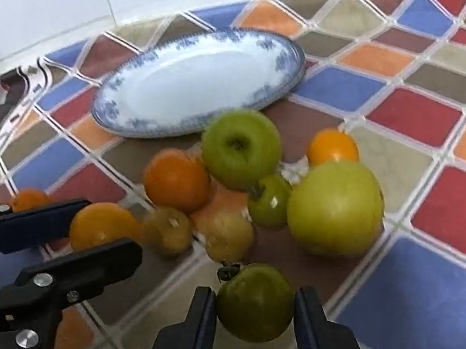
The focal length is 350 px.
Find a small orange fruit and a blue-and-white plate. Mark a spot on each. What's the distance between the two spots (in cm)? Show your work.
Small orange fruit: pixel (175, 179), depth ≈ 19.8 cm
Blue-and-white plate: pixel (171, 89), depth ≈ 33.5 cm
Difference across the image ≈ 10.8 cm
Depth difference = 33.5 - 19.8 = 13.7 cm
Straight-line distance = sqrt(difference across the image^2 + depth difference^2) = sqrt(10.8^2 + 13.7^2) = 17.4 cm
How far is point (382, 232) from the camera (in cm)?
19.2
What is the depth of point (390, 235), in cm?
19.0
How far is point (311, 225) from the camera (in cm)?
16.3
